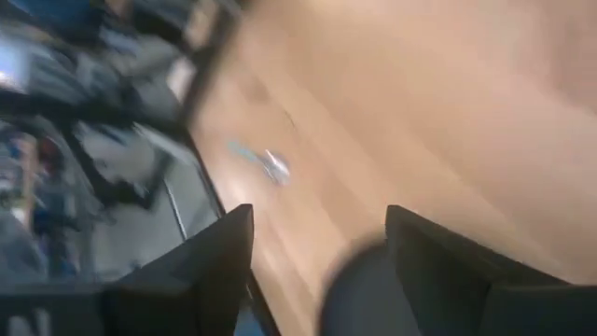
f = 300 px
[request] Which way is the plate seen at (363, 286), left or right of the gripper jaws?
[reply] Right.
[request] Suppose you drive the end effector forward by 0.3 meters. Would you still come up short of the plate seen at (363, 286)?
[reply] No.
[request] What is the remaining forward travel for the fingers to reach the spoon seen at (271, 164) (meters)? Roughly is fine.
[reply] 0.34 meters.
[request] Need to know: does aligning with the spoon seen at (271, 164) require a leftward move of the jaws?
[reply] Yes.
